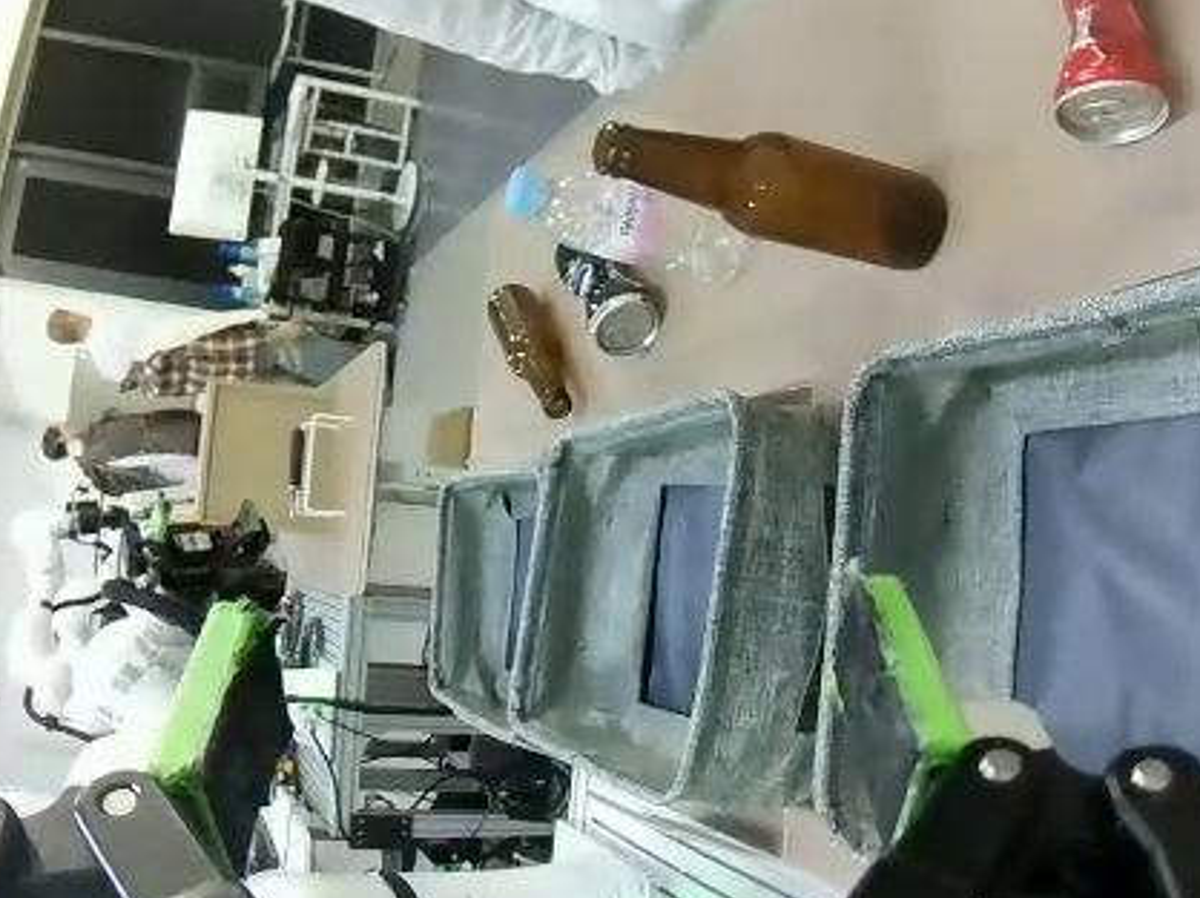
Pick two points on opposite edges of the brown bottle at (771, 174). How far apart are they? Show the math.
True span ≈ 5.1 cm
Edge pixels: (757, 237), (781, 137)
Span in the image = sqrt((781 - 757)^2 + (237 - 137)^2) = 103 px
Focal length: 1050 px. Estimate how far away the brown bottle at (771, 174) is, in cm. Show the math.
Depth = focal length * true span / span in the image = 1050 * 5.1 / 103 = 52.0 cm
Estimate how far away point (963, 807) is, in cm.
9.4
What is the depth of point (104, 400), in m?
5.098
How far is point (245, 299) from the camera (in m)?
5.271
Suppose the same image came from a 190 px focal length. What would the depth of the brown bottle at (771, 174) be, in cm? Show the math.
Depth = focal length * true span / span in the image = 190 * 5.1 / 103 = 9.4 cm
